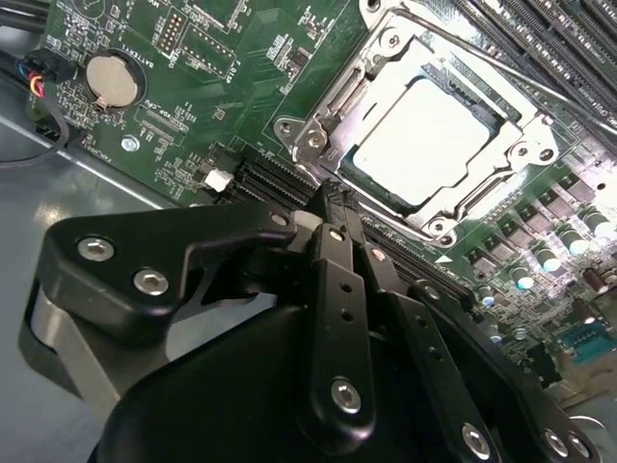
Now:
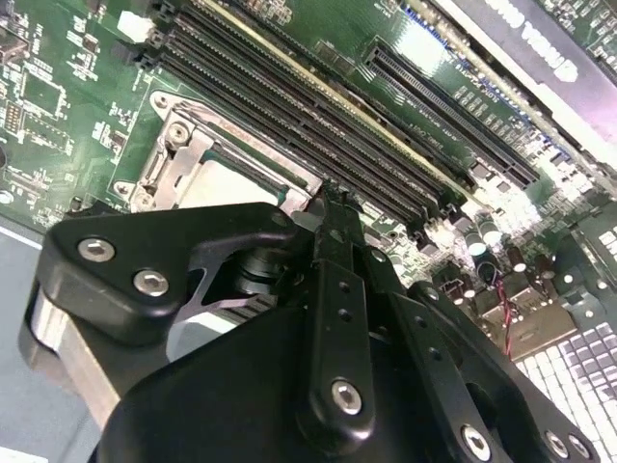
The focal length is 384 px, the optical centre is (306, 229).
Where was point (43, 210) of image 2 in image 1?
[172, 162]
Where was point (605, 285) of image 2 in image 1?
out of view
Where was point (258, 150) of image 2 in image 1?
[479, 70]
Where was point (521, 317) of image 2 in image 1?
out of view
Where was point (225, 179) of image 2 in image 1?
[434, 107]
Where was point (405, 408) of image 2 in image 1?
on the gripper
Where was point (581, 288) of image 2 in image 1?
out of view
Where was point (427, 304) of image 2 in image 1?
on the gripper
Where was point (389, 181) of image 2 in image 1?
out of view
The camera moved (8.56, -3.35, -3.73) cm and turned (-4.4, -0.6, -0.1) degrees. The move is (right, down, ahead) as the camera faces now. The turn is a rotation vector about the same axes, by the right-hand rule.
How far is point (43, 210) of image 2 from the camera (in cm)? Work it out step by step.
In image 1: (172, 162)
Lens distortion: small
Without the rotation = (172, 162) rotated by (4.4, 0.6, 0.1) degrees = (174, 131)
Shift in x = 174 - 43 = 131 px
Pixels from centre = 174 - 306 = -132 px
Depth = (focal length · move right - pixels from centre · move ahead) / shift = (384 · 8.56 - (-132) · (-3.73)) / 131 = (3287.04 - 492.36) / 131 = 2794.68 / 131 = 21.3 cm
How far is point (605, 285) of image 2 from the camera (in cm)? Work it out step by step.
In image 1: out of view, so can't triangulate
Estimated depth ≈ 17.3 cm
